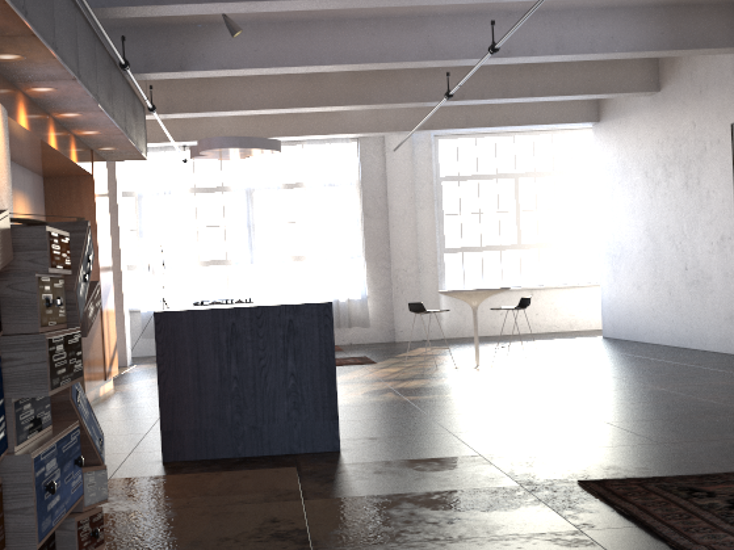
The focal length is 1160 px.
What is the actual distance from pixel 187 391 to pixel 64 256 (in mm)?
4380

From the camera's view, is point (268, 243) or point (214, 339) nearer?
point (214, 339)

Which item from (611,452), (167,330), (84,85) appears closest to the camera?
(611,452)

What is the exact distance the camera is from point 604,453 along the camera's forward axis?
6771mm

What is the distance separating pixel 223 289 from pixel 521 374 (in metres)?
9.61

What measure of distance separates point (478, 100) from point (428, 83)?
28.3 inches

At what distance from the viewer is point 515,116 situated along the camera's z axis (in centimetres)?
1875

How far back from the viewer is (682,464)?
6.27 meters

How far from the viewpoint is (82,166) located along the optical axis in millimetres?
11983

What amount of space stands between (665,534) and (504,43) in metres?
9.09

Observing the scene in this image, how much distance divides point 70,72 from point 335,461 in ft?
11.6

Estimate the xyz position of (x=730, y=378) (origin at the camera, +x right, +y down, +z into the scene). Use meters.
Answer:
(3.38, 0.97, 10.90)

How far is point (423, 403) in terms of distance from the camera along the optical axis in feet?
33.1

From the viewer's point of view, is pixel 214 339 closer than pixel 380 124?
Yes

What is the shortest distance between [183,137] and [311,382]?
1150 centimetres

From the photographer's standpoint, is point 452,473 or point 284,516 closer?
point 284,516

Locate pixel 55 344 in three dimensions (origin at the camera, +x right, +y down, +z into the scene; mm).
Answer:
(-770, 172, 2852)

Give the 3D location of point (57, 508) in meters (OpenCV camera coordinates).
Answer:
(-0.80, 0.60, 2.95)

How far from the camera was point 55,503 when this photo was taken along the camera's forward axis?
116 inches

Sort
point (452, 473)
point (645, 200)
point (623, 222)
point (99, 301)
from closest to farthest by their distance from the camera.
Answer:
point (99, 301), point (452, 473), point (645, 200), point (623, 222)

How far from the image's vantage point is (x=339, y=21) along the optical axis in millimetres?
12742

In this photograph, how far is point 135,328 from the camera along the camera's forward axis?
821 inches

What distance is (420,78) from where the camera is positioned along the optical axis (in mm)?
15733
